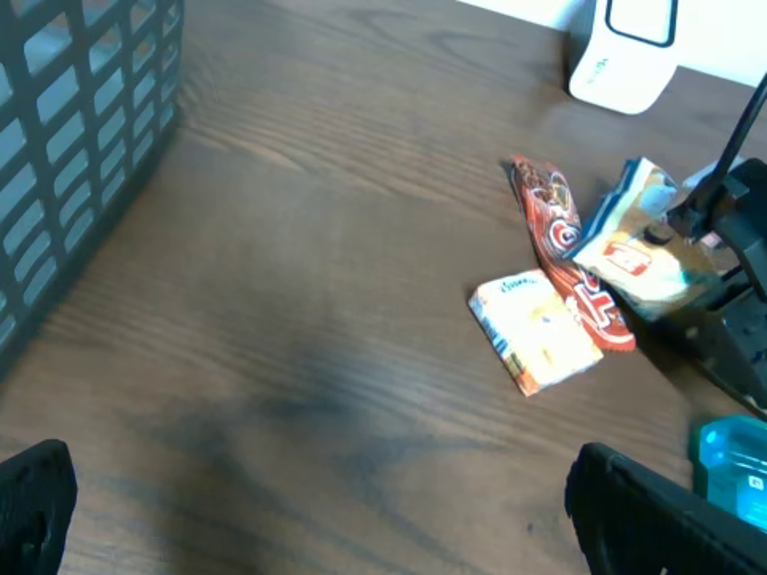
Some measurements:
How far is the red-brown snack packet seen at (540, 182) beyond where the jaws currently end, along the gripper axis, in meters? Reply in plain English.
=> Approximately 0.342 m.
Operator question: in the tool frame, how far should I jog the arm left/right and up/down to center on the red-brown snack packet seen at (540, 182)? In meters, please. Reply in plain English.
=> It's 0.180 m right and 0.035 m down.
